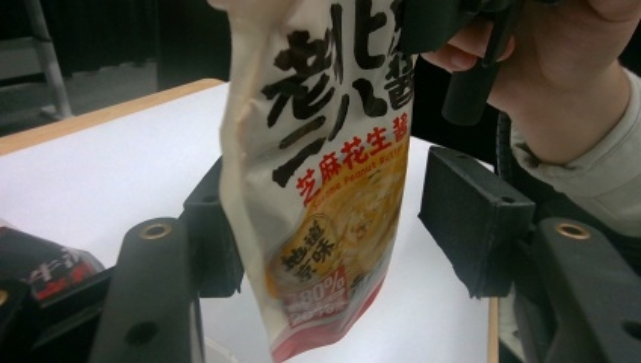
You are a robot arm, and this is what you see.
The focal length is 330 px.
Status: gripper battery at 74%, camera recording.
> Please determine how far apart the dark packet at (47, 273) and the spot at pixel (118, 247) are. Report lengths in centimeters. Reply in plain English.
The real-world distance between the dark packet at (47, 273) and the spot at pixel (118, 247) is approximately 17.7cm.
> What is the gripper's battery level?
The gripper's battery is at 74%.
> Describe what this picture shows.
A pouch with Chinese writing and a food picture on it is between the black jaws of a gripper, above a white table, with a person's hand at the upper right and a dark packet at the lower left.
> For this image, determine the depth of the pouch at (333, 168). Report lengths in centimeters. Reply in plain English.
In this image, the depth of the pouch at (333, 168) is roughly 9.1cm.
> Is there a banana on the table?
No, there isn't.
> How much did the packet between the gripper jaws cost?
I can't tell the price of the packet from this photo.
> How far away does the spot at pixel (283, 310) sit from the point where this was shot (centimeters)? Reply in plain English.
The spot at pixel (283, 310) is at a depth of 10.3cm.
